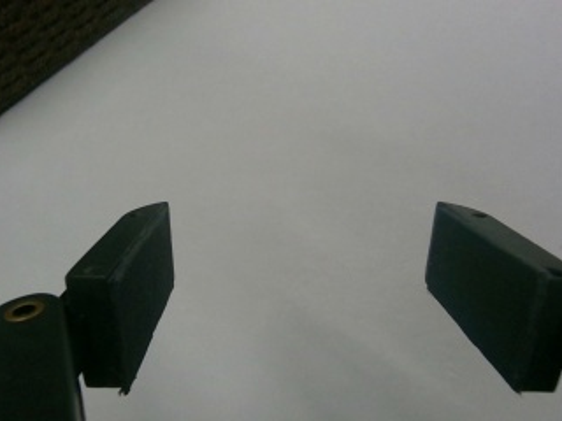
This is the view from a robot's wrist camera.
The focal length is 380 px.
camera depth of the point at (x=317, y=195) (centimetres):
21
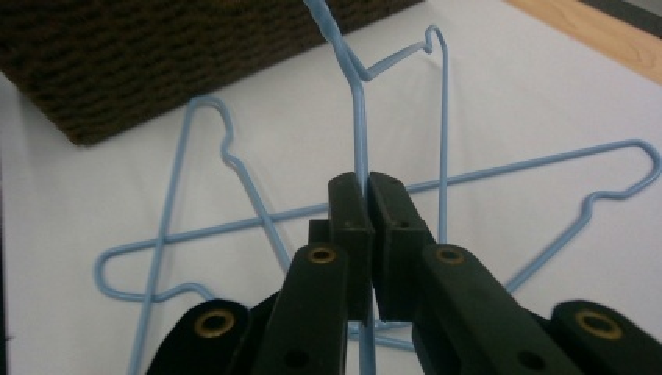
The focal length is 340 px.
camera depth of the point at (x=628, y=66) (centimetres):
32
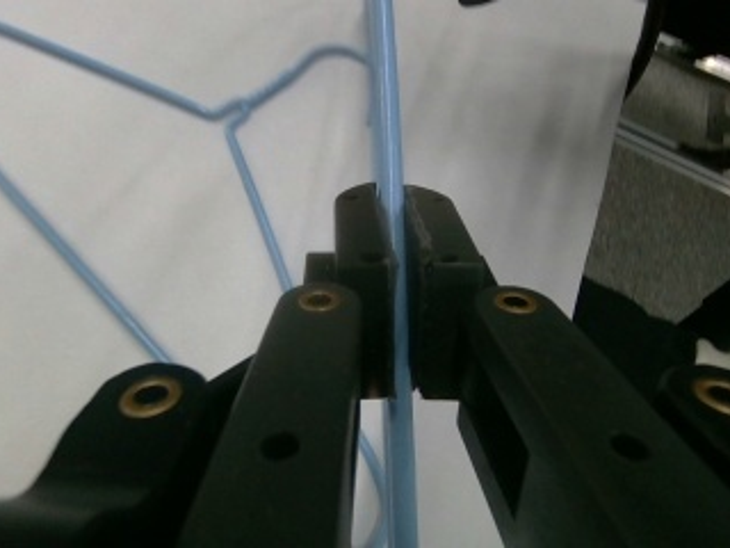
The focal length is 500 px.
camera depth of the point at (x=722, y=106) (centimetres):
133
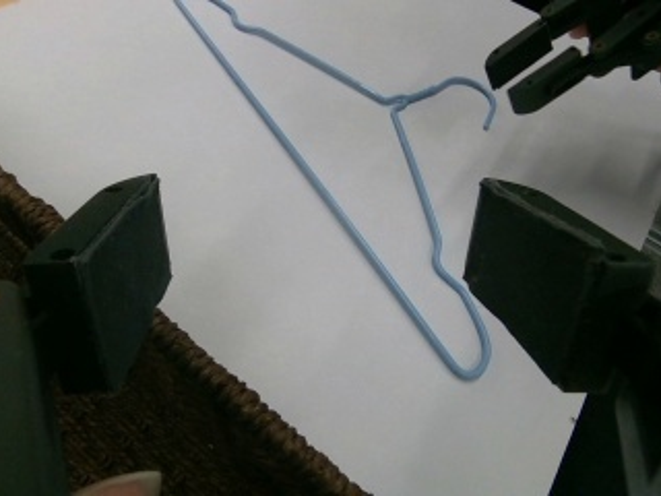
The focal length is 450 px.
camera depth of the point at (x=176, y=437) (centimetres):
20
